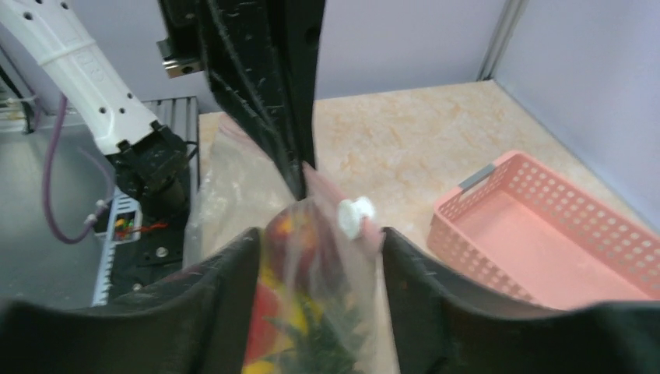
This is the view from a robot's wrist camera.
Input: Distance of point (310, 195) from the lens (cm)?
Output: about 16.7 cm
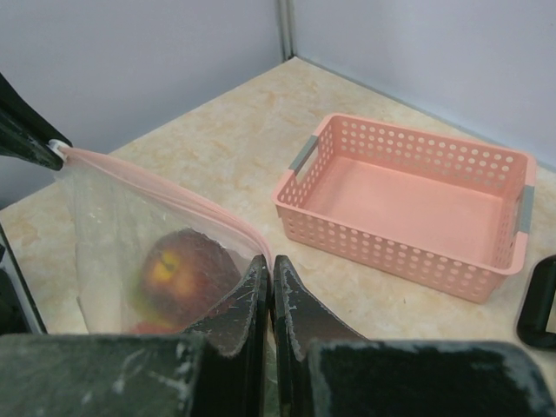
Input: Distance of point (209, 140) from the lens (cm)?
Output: about 72.4 cm
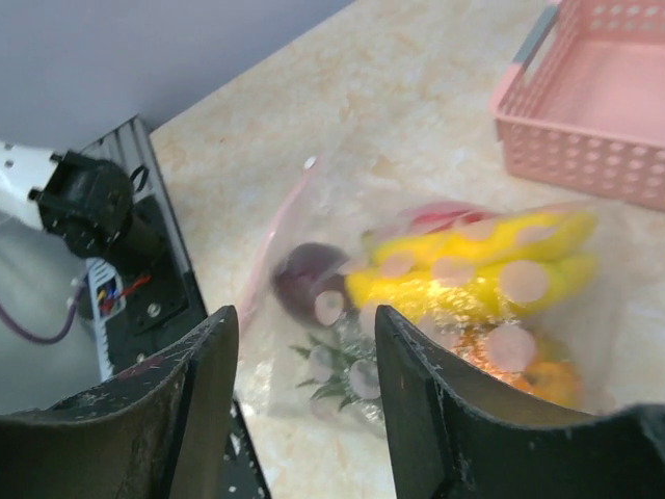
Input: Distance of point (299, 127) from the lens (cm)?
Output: about 57.8 cm
